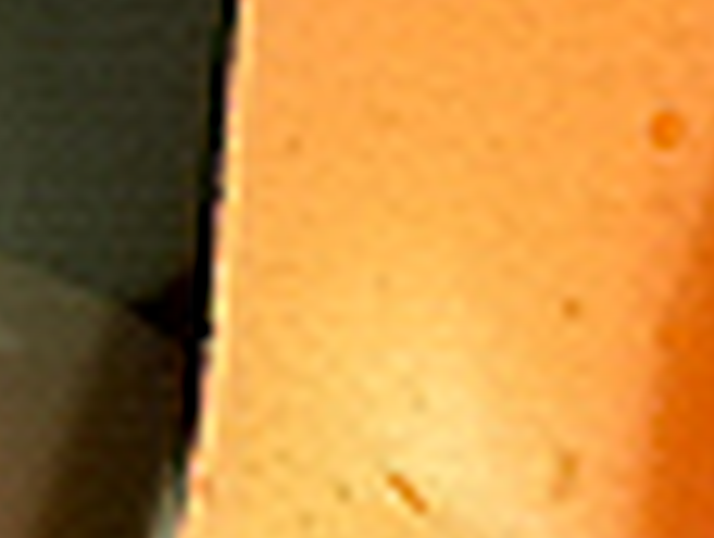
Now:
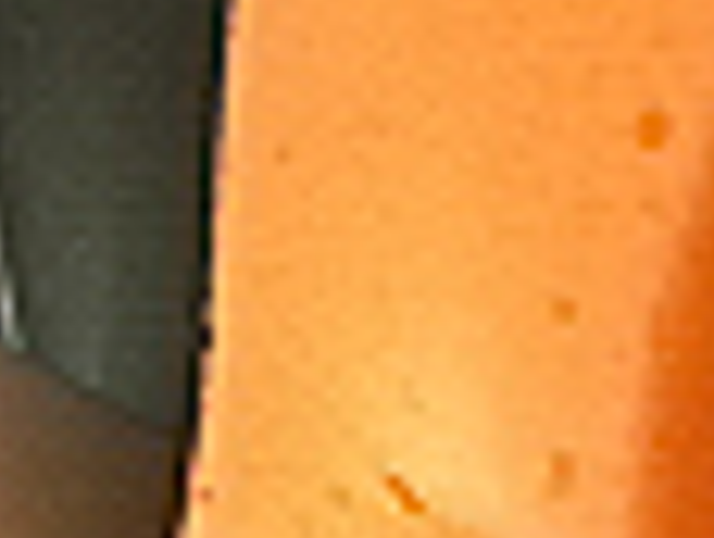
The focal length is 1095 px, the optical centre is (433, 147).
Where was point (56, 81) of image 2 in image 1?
out of view
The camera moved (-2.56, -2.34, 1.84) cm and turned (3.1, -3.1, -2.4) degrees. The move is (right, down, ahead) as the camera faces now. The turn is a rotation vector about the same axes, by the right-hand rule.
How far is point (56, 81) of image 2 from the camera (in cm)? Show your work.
Match in image 1: out of view, so can't triangulate
Depth: about 36.1 cm
